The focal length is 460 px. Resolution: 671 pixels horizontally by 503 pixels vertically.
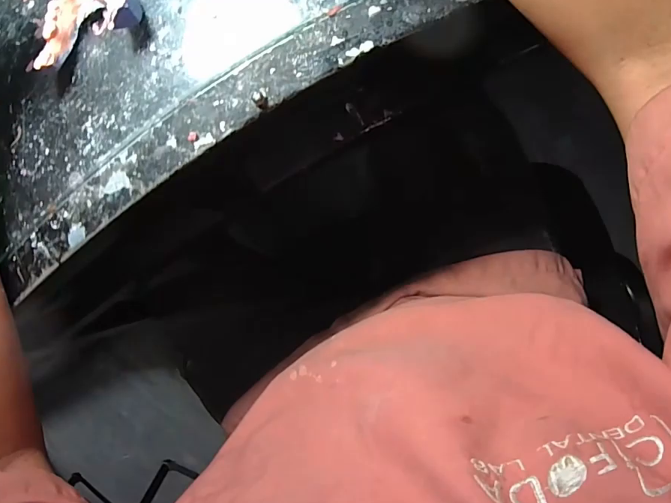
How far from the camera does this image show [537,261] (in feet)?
1.297

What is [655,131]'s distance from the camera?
149mm

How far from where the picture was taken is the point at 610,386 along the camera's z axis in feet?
0.560

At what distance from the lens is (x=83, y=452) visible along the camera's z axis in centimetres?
112.0

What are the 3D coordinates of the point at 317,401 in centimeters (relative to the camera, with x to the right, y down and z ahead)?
(-1.2, 9.4, 28.2)

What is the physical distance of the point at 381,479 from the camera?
0.203 metres

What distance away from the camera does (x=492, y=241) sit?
0.406m

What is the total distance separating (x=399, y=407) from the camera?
0.220m

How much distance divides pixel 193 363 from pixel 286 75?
370mm

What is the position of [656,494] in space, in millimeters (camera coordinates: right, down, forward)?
(104, 80, 109)

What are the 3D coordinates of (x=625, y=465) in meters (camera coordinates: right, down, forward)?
(0.102, 0.077, 0.128)

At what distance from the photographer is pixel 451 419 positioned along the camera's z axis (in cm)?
18.9

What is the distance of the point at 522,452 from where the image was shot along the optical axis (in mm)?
165
